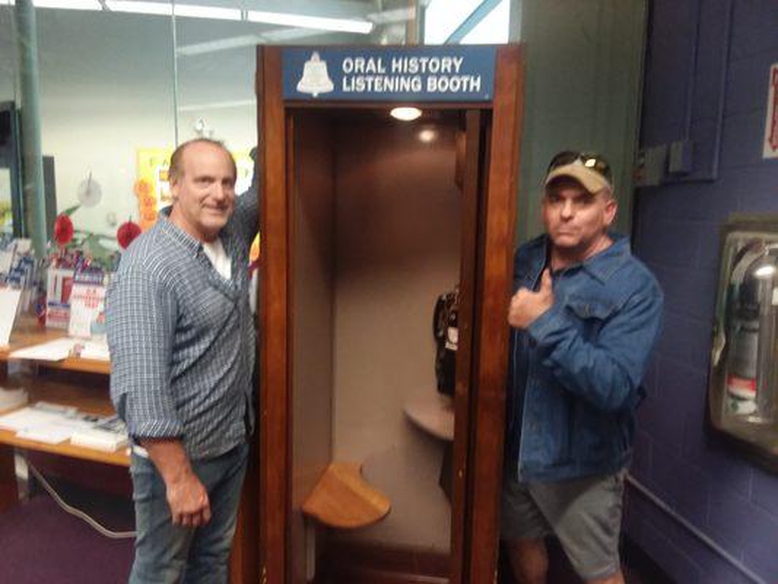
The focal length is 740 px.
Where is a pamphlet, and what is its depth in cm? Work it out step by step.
Pixel: (88, 305)
Edges: (86, 337), (89, 270)
Apparent size = sqrt((89 - 86)^2 + (337 - 270)^2) = 67 px
Real size: about 23.3 cm
Distance = focal length * real size / apparent size = 740 * 23.3 / 67 = 257.3 cm
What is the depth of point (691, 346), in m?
2.548
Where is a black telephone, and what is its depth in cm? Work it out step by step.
Pixel: (445, 340)
Edges: (445, 394), (447, 292)
Apparent size = sqrt((447 - 445)^2 + (394 - 292)^2) = 102 px
Real size: about 34.1 cm
Distance = focal length * real size / apparent size = 740 * 34.1 / 102 = 247.4 cm
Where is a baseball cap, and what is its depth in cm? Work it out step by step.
Pixel: (581, 170)
Edges: (549, 164), (612, 178)
Apparent size = sqrt((612 - 549)^2 + (178 - 164)^2) = 65 px
Real size: about 17.0 cm
Distance = focal length * real size / apparent size = 740 * 17.0 / 65 = 193.5 cm
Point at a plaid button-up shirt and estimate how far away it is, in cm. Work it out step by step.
Pixel: (186, 336)
Edges: (168, 210), (186, 450)
Apparent size = sqrt((186 - 168)^2 + (450 - 210)^2) = 241 px
Real size: about 61.7 cm
Distance = focal length * real size / apparent size = 740 * 61.7 / 241 = 189.5 cm
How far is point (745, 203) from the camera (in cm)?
229.0
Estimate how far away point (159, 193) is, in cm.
313.4
